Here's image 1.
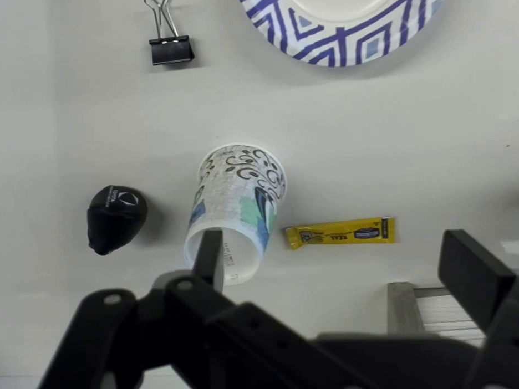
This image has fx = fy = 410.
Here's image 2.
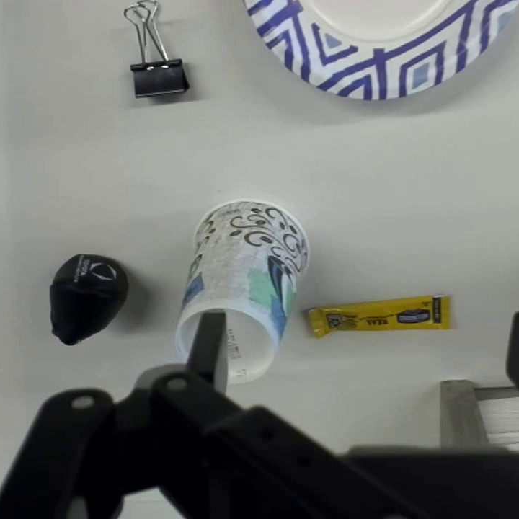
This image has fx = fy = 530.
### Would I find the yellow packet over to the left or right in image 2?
Right.

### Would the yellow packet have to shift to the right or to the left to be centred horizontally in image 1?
Left.

